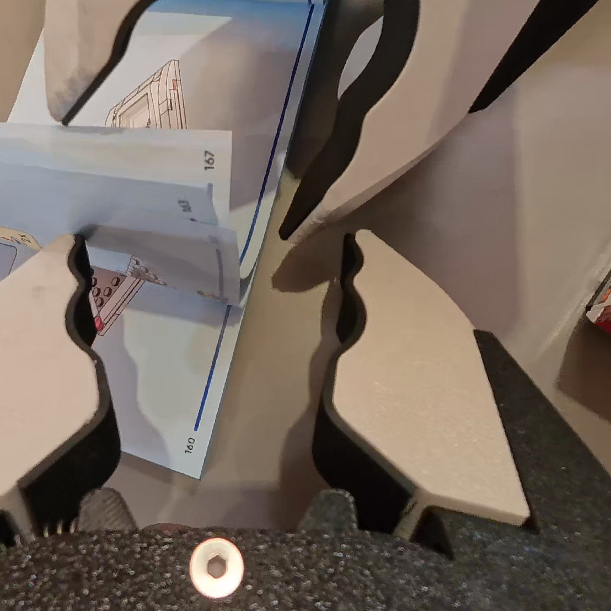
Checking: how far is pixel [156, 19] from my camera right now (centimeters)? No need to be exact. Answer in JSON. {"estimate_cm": 18}
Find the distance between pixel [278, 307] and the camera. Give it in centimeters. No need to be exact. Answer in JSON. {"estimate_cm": 16}
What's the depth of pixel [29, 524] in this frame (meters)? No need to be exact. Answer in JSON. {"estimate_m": 0.06}
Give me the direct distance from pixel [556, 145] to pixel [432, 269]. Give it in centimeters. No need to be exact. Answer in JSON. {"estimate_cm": 6}
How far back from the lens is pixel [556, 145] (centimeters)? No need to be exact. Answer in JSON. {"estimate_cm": 17}
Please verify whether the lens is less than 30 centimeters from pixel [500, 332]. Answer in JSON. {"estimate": true}
